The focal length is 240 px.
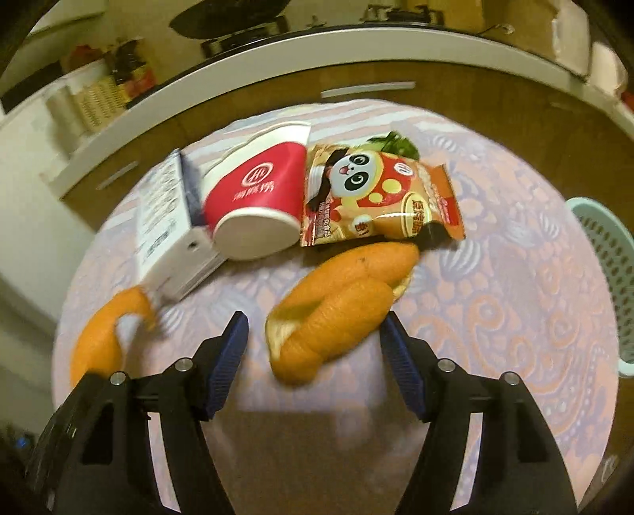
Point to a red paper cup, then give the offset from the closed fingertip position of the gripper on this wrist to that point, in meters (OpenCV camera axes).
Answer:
[257,202], offset (-0.030, -0.064, -0.012)

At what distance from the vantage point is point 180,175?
155mm

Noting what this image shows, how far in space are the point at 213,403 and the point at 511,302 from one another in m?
0.157

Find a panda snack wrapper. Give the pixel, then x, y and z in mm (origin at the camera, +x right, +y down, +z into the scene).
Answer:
(376, 198), at (31, -30, 120)

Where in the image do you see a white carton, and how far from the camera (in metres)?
(166, 233), 0.129 metres

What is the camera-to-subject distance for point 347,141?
21.9 centimetres

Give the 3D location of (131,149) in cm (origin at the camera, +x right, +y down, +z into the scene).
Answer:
(-32.5, -19.0, 30.5)

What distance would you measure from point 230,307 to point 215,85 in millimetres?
305

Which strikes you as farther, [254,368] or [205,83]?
[205,83]

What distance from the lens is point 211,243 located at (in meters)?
0.131

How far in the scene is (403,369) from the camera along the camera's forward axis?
8.2 centimetres

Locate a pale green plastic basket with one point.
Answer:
(606,257)

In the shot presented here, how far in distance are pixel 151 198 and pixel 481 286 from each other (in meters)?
0.243

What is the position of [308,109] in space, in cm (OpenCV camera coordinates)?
(-1.1, -19.5, 28.1)

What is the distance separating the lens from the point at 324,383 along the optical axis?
11.0 centimetres

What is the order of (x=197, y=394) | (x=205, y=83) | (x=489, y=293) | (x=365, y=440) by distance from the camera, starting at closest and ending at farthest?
(x=197, y=394)
(x=365, y=440)
(x=489, y=293)
(x=205, y=83)

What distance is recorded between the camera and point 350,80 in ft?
0.929

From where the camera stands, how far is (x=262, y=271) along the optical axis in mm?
153

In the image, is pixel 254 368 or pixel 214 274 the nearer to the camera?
pixel 254 368

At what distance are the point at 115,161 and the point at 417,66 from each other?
53.8 centimetres

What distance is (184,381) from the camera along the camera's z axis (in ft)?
0.213
